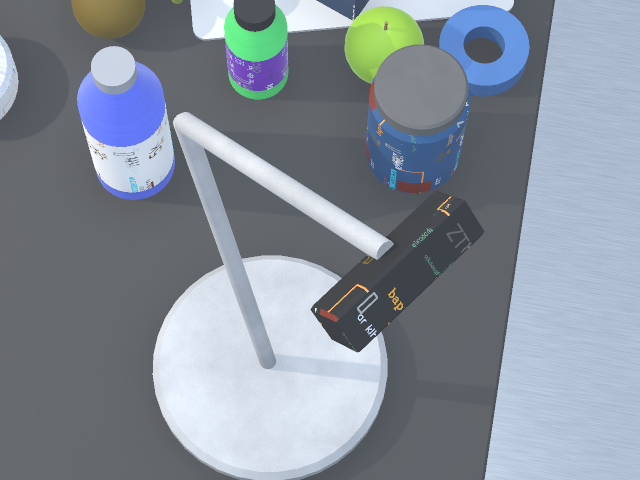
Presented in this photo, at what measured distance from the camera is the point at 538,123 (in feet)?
6.91

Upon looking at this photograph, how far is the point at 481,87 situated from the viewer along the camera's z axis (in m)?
1.36

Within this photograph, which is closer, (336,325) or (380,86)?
(336,325)

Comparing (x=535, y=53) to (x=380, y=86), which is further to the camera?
(x=535, y=53)

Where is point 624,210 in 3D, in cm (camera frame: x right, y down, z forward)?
(35.2, -3.4, 206.7)

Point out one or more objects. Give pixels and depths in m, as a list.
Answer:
- bottle (126, 125): 1.233 m
- jar (417, 118): 1.242 m

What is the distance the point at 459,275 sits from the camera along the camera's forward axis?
1.33 meters

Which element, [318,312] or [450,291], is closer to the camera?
[318,312]

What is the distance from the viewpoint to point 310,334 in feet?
4.23

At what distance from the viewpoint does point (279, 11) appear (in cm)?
130.9

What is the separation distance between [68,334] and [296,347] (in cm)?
16.9

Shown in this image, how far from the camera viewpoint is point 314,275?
1306mm

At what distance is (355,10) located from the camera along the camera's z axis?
138.1cm

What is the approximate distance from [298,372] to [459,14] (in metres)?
0.31

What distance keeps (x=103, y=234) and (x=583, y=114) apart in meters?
0.92

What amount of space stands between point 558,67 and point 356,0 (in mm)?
807

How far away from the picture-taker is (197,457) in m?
1.26

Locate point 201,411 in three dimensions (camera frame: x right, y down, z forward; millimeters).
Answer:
(-84, 122, 1269)
